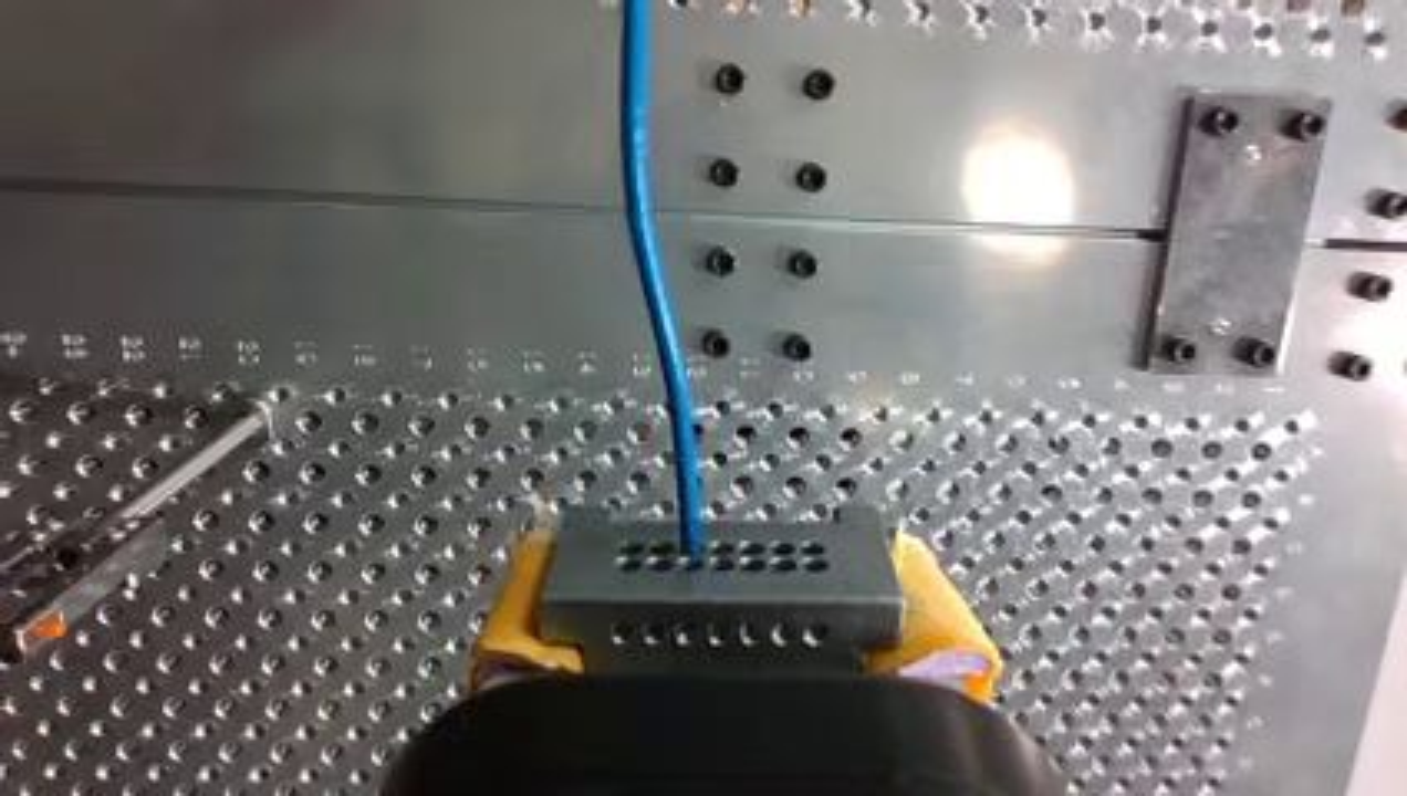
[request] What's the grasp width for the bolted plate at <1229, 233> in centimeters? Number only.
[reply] 5.1
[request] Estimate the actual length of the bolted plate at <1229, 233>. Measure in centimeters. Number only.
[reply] 9.9
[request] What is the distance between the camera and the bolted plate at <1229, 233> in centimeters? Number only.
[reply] 35.8
